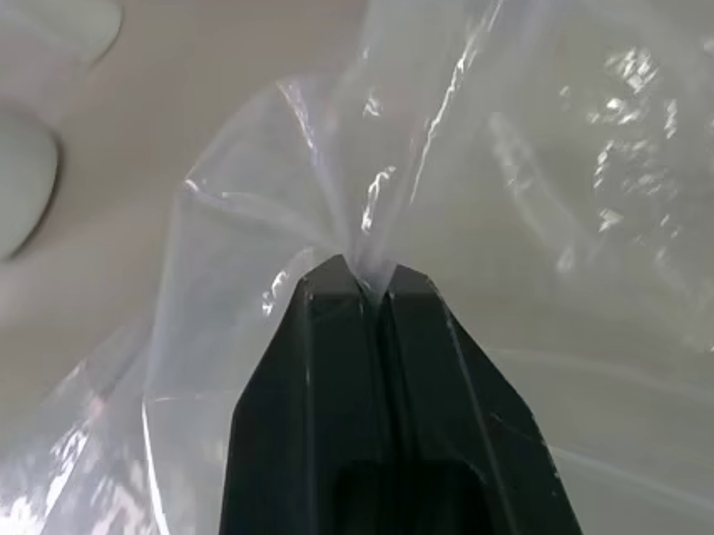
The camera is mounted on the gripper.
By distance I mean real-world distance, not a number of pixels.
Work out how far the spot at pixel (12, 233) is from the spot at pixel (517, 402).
30.6 cm
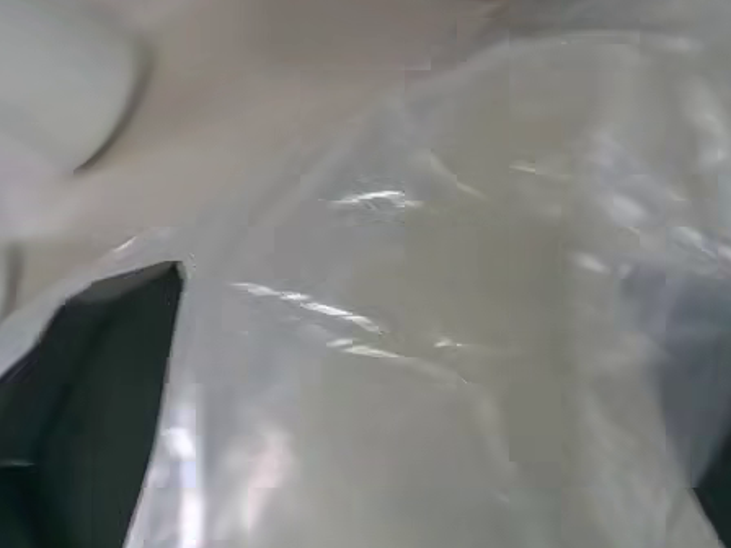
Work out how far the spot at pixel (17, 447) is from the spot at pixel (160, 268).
3.8 cm
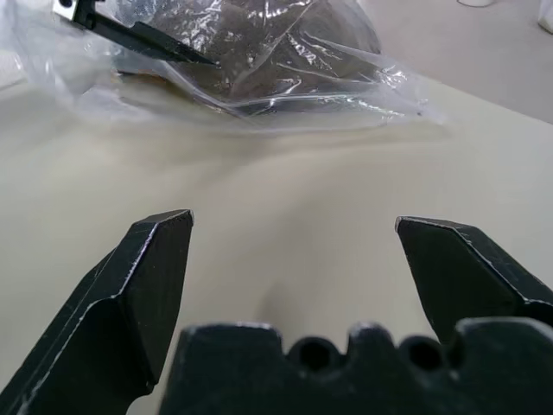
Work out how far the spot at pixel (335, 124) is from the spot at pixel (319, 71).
4.0 cm
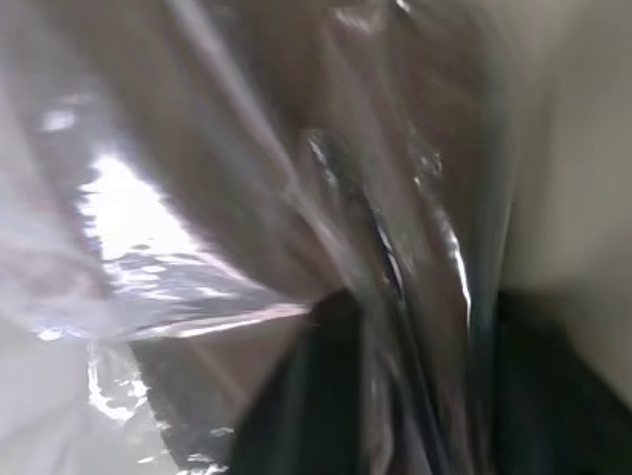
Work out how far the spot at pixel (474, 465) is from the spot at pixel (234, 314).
4.6 cm
